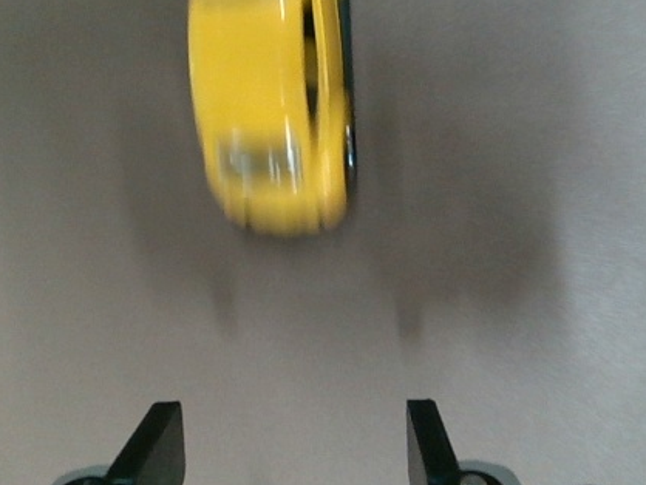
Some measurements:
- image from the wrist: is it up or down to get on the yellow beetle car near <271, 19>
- Shift up.
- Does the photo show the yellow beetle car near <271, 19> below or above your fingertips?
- In the photo, the yellow beetle car near <271, 19> is above the fingertips.
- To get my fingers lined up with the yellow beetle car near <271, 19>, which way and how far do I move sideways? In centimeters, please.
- 0.5 cm left, approximately.
